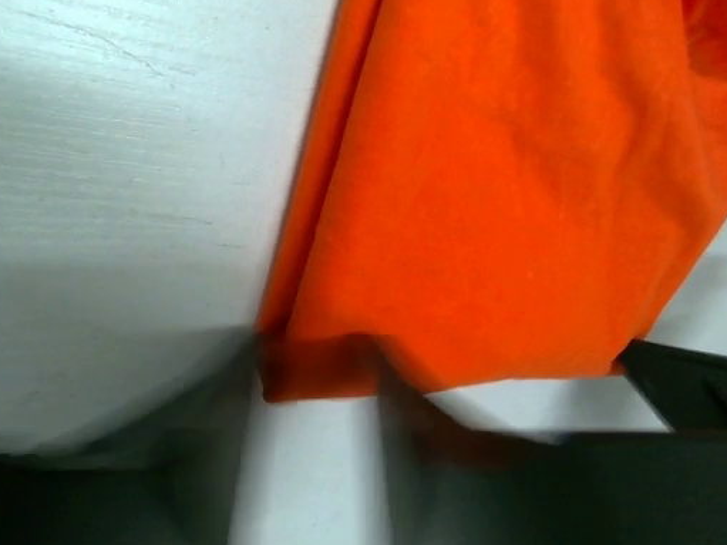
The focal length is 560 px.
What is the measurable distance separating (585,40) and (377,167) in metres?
0.084

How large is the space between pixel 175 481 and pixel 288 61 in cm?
9.2

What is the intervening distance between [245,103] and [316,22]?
2.5cm

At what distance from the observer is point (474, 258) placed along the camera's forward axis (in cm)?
18.4

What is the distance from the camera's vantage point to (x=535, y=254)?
20.3cm

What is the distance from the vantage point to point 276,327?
152 mm

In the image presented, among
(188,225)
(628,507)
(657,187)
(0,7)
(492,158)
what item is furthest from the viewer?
(657,187)

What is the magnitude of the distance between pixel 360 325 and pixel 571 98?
0.098 metres

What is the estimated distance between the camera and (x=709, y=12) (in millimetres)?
213

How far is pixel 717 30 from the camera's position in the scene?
220 millimetres

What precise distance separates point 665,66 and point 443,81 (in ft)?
0.332

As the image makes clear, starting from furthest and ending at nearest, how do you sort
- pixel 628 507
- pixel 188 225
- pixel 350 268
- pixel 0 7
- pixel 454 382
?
pixel 454 382
pixel 350 268
pixel 188 225
pixel 0 7
pixel 628 507

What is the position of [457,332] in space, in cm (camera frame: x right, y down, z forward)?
(3.2, 2.0, 19.3)

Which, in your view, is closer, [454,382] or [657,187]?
[454,382]

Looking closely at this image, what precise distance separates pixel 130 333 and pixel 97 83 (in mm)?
56

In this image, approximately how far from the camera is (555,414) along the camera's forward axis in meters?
0.289

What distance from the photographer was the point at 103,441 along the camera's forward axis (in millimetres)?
76

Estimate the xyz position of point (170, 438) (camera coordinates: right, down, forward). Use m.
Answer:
(-0.027, 0.024, 0.077)

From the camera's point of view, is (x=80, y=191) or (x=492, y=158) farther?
(x=492, y=158)

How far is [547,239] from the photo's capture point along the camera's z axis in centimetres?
20.4

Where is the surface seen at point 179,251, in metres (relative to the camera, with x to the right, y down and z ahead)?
(-0.042, -0.005, 0.127)

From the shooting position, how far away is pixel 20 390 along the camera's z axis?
11.6cm

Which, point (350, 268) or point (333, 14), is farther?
point (350, 268)
